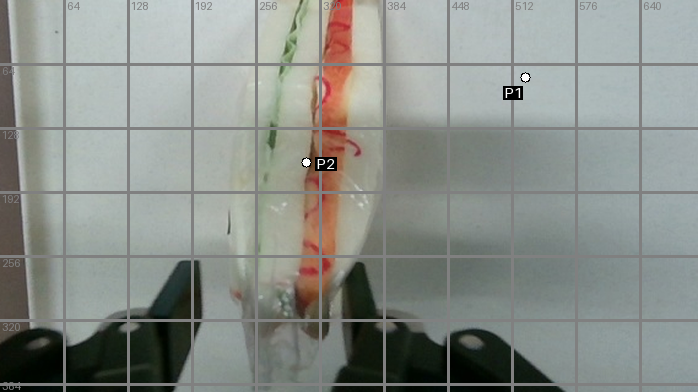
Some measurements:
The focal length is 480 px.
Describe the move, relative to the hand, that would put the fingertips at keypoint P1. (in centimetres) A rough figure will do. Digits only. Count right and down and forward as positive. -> 11, -7, 7
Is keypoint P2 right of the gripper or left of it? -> right
